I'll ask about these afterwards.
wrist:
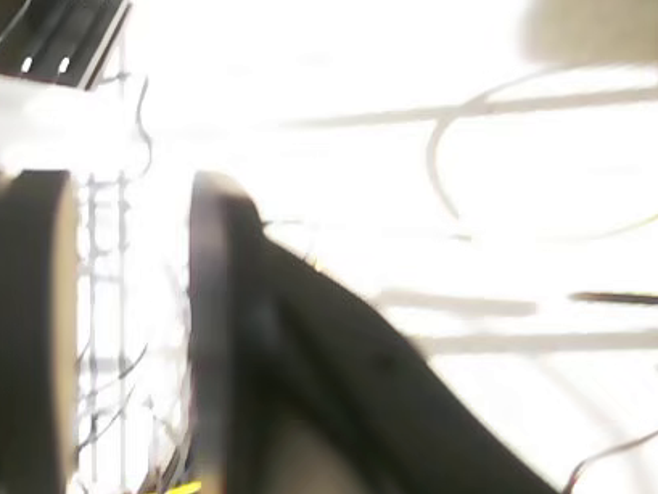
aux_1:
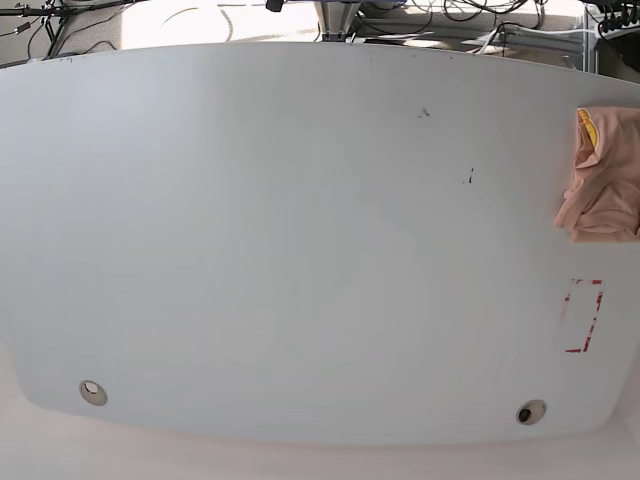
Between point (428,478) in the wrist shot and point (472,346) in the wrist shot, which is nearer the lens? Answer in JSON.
{"result": "point (428,478) in the wrist shot"}
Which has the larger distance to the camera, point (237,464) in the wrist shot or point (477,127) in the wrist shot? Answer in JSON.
{"result": "point (477,127) in the wrist shot"}
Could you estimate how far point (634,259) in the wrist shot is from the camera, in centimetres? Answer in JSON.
{"result_cm": 90.4}
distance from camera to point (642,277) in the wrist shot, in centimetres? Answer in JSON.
{"result_cm": 90.6}
